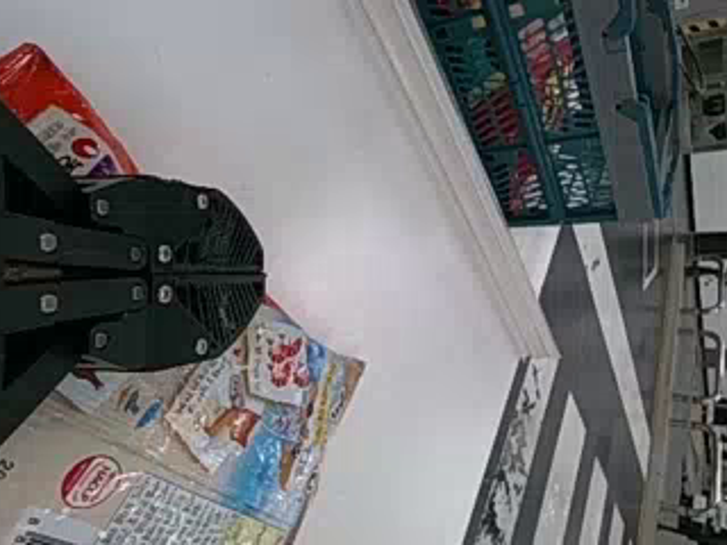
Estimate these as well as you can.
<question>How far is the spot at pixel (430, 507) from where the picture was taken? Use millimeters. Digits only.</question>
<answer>404</answer>
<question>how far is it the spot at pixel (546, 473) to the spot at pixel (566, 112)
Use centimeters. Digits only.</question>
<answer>287.6</answer>
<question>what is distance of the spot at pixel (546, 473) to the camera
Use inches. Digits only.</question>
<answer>109.4</answer>
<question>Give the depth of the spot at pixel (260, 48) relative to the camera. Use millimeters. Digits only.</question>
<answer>272</answer>
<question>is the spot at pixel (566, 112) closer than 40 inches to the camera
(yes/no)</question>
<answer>yes</answer>
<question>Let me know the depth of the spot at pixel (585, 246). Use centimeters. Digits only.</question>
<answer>339.4</answer>
